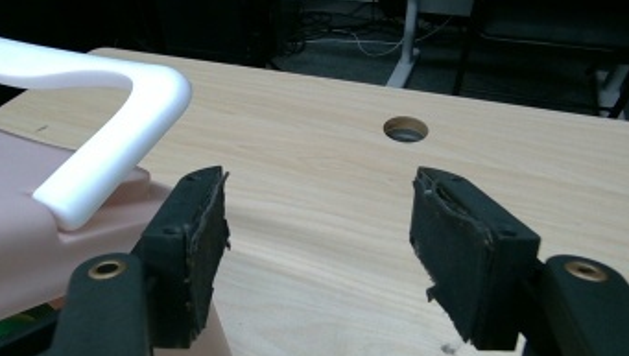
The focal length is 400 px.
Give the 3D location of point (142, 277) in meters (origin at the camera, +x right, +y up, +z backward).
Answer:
(-0.028, -0.016, -0.064)

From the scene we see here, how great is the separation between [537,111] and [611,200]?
5.44 inches

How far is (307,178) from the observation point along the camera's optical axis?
409mm

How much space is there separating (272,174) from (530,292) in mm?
354

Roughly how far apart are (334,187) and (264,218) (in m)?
0.076

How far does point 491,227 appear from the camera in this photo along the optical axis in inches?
2.86

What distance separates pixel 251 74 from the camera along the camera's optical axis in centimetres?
56.6

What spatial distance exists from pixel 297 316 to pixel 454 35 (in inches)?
76.09

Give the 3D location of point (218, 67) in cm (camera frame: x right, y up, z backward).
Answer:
(-14.4, 16.5, -58.6)

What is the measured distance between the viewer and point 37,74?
18.3 centimetres

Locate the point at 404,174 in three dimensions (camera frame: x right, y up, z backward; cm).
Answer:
(8.9, 0.4, -40.7)

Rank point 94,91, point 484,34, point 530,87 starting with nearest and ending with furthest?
point 94,91 → point 484,34 → point 530,87

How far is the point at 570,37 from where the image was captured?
41.52 inches

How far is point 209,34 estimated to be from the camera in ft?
5.268

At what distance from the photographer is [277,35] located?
1789 millimetres

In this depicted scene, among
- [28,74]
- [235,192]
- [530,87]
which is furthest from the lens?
[530,87]

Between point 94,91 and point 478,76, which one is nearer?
point 94,91

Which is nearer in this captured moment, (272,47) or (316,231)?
(316,231)

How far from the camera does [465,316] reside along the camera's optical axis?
7.9 centimetres

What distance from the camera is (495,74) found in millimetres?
1682

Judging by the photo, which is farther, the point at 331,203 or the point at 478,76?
the point at 478,76

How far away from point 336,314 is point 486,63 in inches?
67.48

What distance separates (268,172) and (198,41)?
1404 mm
